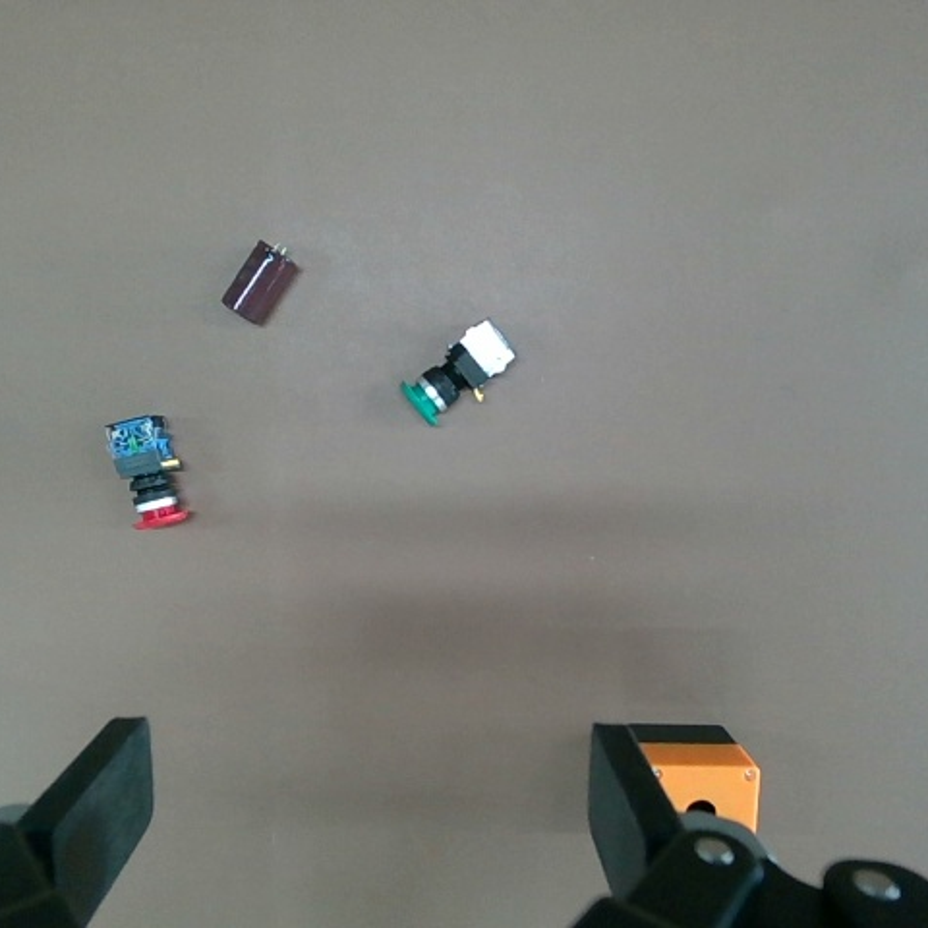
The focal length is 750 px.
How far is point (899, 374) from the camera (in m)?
0.53
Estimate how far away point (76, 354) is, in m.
0.55
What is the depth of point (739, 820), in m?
0.51
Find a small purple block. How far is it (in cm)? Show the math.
Location: (269, 269)
Edge pixels: (241, 314), (282, 248)
Span in pixels = sqrt((282 - 241)^2 + (314 - 248)^2) = 78 px
True span ≈ 5.3 cm
Depth = focal length * true span / span in pixels = 750 * 5.3 / 78 = 51.0 cm
